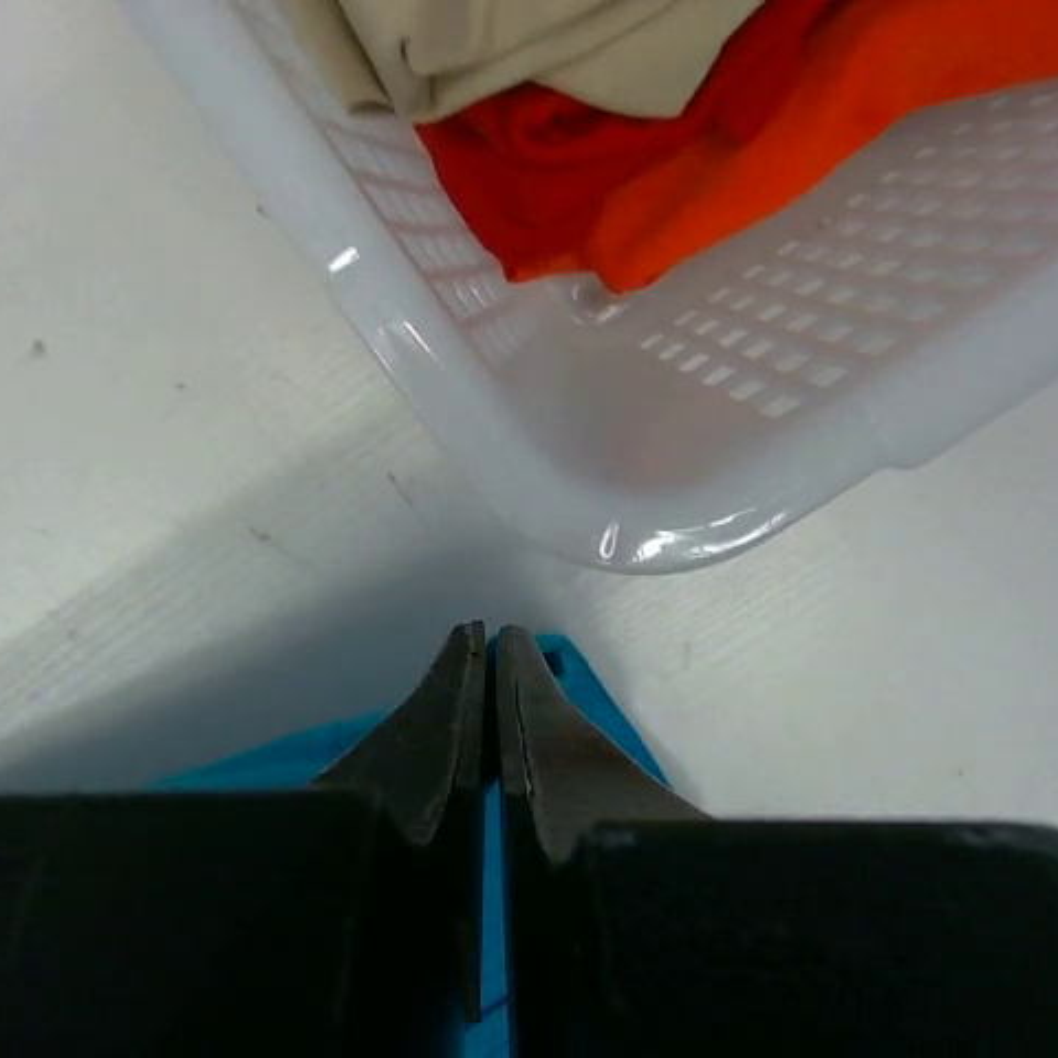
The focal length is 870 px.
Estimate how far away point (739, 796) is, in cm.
27.3
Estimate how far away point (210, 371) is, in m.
0.243
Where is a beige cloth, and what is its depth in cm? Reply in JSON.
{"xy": [422, 60], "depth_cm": 15.2}
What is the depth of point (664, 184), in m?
0.198
